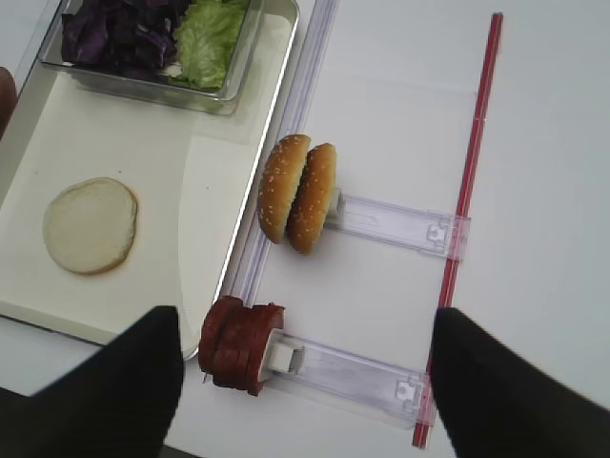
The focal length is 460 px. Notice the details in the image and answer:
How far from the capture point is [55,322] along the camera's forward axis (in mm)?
417

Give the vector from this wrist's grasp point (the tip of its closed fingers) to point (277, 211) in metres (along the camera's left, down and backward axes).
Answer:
(0.021, -0.035, -0.216)

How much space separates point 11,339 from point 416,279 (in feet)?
1.190

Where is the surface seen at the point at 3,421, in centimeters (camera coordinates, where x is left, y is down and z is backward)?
(4.6, 3.1, -7.0)

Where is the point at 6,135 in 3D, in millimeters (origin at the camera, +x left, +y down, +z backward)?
(293, -76, -456)

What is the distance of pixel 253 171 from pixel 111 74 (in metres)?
0.159

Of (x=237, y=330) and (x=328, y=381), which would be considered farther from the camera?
(x=328, y=381)

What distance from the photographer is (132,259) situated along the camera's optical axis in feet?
1.402

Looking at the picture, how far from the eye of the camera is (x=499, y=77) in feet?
1.435

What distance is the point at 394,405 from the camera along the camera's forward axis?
371mm

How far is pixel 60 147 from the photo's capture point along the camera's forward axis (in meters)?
0.469

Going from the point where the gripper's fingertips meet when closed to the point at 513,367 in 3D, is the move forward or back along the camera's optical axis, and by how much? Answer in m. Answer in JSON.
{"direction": "back", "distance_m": 0.032}

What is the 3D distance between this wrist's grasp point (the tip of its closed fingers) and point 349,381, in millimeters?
282

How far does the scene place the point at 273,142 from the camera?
1.456ft

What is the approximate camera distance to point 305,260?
410mm

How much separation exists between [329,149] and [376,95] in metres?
0.120

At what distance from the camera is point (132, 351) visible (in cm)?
9.2

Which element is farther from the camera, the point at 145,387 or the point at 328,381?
the point at 328,381

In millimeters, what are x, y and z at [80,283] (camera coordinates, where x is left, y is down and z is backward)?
(207, 63, -427)

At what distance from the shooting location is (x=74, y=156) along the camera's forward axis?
46.4 cm

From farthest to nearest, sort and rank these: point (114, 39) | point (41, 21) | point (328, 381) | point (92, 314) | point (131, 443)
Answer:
point (41, 21) → point (114, 39) → point (92, 314) → point (328, 381) → point (131, 443)

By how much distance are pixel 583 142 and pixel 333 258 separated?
0.794 ft

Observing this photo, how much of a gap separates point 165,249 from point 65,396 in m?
0.361

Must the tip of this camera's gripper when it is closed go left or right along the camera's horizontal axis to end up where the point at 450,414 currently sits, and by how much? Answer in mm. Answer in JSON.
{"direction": "right", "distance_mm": 32}

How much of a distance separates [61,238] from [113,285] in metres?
0.065

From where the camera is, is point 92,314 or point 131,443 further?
point 92,314

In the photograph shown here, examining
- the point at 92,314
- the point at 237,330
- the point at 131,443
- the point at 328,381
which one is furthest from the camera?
the point at 92,314
